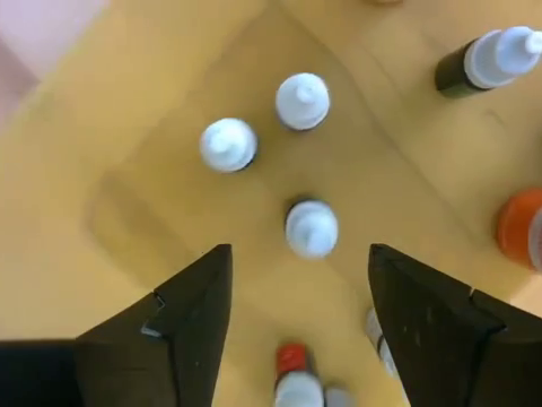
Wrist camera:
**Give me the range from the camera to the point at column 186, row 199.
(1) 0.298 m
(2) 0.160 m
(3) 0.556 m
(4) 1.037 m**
(2) 0.160 m

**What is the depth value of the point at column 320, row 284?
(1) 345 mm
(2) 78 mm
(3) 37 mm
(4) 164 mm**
(4) 164 mm

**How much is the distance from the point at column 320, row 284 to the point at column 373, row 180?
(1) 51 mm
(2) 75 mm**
(1) 51 mm

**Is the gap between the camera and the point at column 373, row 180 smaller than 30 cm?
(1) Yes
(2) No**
(1) Yes

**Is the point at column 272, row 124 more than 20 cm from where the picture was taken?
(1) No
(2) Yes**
(1) No

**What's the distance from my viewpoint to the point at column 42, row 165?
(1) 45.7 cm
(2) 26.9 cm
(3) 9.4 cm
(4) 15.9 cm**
(4) 15.9 cm

